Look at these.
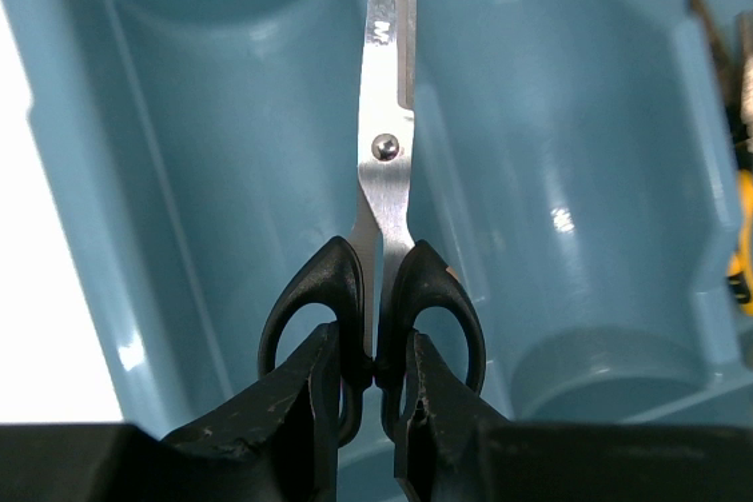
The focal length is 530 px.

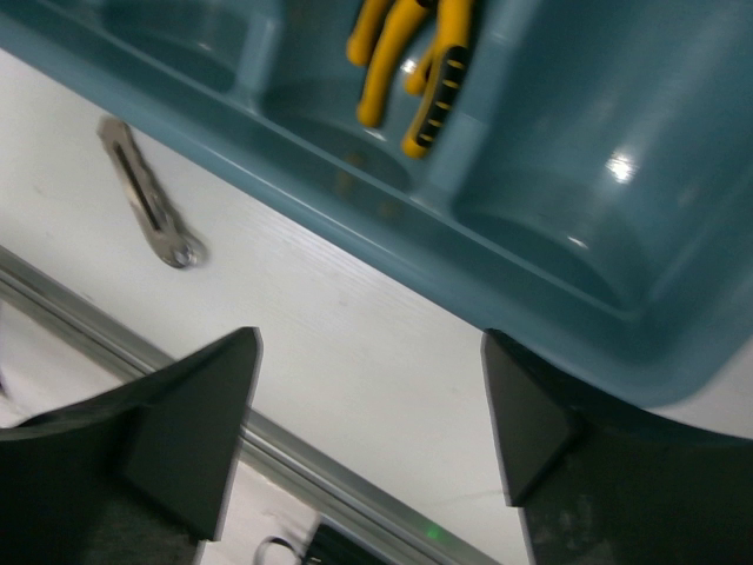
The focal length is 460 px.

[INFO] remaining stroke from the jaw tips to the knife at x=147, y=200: 8 in
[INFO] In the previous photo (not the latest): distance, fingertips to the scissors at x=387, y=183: 2 in
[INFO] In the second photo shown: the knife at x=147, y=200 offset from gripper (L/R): 7 in to the left
